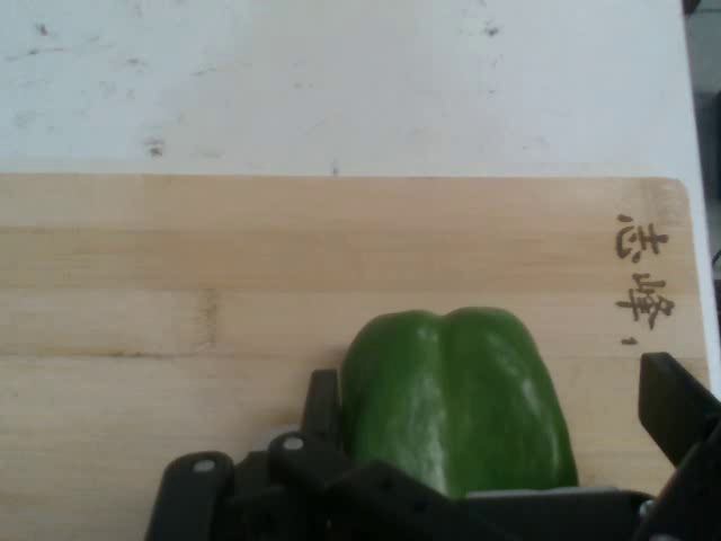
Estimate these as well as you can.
Tell which is farther away: the spot at pixel <125, 424> or the spot at pixel <273, 42>. Reply in plain English. The spot at pixel <273, 42>, it's more distant.
The cutting board @ <170, 271> — depth in centimeters? No need to be exact. Reply in plain English. Its depth is about 26 cm.
Distance of the spot at pixel <86, 17> relative to the cutting board @ <170, 271> in centimeters? No need to be exact. Reply in plain English. It's about 12 cm.
Estimate the distance from the camera to the spot at pixel <287, 112>. (Unit: centimeters) No need to be exact. Reply in plain English. The depth is 28 cm.
Find the depth of the spot at pixel <86, 17>. (Unit: centimeters) No need to be exact. Reply in plain English. Estimated at 29 cm.
What's the camera's distance to the spot at pixel <659, 131> in centimeters? No need to be exact. Reply in plain English. That's 28 cm.
the depth at the spot at pixel <224, 112> in centimeters? No need to be exact. Reply in plain English. I'd estimate 27 cm.
